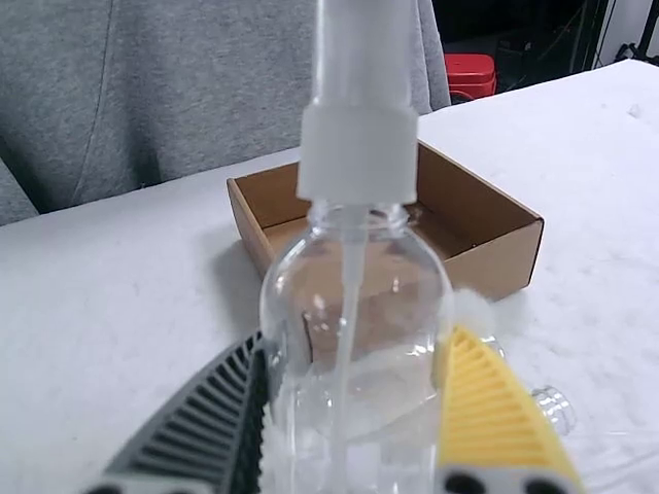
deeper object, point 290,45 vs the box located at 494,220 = point 290,45
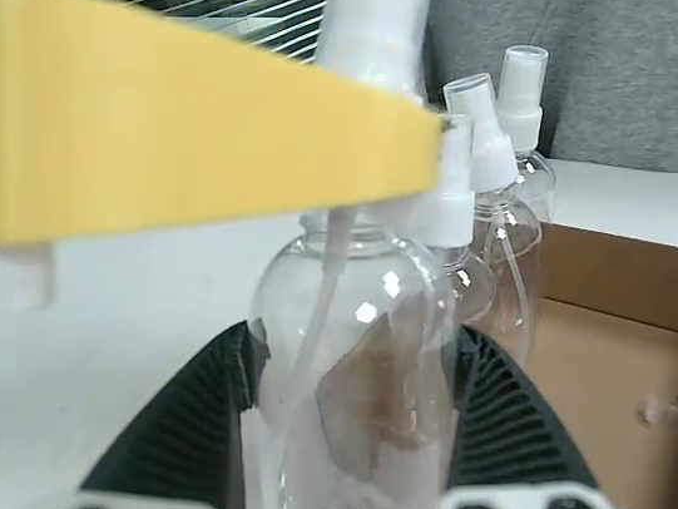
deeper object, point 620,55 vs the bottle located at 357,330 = point 620,55
